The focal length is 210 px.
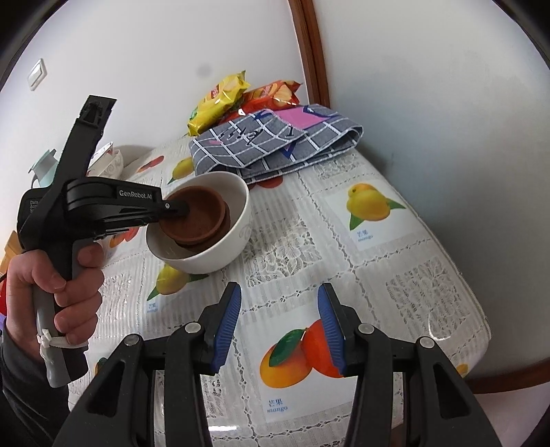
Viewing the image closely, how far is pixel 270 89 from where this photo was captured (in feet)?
1.336

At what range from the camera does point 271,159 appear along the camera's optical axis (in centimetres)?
29.6

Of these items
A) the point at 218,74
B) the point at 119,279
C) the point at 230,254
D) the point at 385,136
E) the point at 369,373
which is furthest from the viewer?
the point at 218,74

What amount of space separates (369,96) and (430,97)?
0.179 m

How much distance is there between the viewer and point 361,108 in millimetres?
420

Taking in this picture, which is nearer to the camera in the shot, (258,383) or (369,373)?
(369,373)

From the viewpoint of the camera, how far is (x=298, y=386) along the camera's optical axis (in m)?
0.136

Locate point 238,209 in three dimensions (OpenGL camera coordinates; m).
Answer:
(-0.044, 0.026, -0.224)

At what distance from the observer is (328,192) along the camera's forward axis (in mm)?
259

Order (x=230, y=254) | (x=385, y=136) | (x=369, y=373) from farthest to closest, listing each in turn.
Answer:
(x=385, y=136), (x=230, y=254), (x=369, y=373)

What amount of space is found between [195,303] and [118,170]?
0.471m

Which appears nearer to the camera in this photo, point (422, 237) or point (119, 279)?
point (422, 237)

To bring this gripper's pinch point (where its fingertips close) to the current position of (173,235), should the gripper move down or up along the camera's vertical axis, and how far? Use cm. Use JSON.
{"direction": "up", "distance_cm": 3.6}

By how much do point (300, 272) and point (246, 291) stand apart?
2.16 inches

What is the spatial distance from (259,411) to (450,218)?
0.394m

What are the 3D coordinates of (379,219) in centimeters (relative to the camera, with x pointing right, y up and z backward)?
(10.9, 1.6, -21.1)

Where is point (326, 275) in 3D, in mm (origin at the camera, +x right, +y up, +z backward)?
(44, -38, -190)

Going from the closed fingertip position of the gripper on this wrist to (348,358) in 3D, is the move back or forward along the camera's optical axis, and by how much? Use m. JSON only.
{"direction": "back", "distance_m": 0.070}

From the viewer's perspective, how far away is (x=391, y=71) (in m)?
0.260

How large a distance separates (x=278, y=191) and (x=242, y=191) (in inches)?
3.08

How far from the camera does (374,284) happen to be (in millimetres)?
173

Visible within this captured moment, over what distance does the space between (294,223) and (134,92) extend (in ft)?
1.970

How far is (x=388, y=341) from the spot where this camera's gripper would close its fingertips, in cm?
7.7

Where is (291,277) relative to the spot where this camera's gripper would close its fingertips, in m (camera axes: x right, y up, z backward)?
(0.010, -0.005, -0.069)

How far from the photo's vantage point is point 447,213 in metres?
0.288

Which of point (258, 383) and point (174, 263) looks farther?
point (174, 263)

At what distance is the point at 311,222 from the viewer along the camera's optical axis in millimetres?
234
